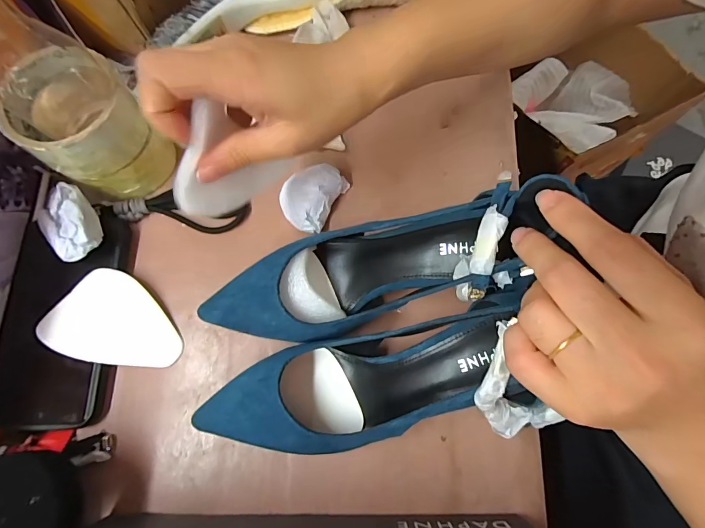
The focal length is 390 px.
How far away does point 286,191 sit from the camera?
316 millimetres

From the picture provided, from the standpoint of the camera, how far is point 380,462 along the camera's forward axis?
28.8 centimetres

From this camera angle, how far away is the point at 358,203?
337 mm

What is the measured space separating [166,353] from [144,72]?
21.1 centimetres

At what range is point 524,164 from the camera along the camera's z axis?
0.716 m

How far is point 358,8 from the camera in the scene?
1.283 ft

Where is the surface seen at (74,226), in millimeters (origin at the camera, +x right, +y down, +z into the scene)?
(-208, -28, 294)

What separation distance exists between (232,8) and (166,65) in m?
0.236

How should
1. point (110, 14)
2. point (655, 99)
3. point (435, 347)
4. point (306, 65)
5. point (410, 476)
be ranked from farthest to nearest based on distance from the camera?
1. point (655, 99)
2. point (110, 14)
3. point (410, 476)
4. point (435, 347)
5. point (306, 65)

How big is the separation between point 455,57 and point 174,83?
0.549ft

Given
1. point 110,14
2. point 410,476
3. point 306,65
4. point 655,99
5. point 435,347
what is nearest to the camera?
point 306,65

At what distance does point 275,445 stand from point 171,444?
3.54 inches

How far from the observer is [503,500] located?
27.1cm

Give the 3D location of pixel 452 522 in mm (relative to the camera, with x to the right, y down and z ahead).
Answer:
(66, 170, 253)

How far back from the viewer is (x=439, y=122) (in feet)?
1.169

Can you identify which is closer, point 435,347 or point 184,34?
point 435,347

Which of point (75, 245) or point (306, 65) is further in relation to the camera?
point (75, 245)

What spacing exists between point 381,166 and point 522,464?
0.259 metres

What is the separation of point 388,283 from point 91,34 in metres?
0.352

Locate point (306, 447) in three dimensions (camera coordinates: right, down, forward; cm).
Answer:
(-3.1, 12.3, 26.0)

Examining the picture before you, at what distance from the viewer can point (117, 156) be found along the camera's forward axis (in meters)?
0.298

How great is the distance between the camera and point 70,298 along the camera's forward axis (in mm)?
307

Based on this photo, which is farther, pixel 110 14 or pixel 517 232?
pixel 110 14
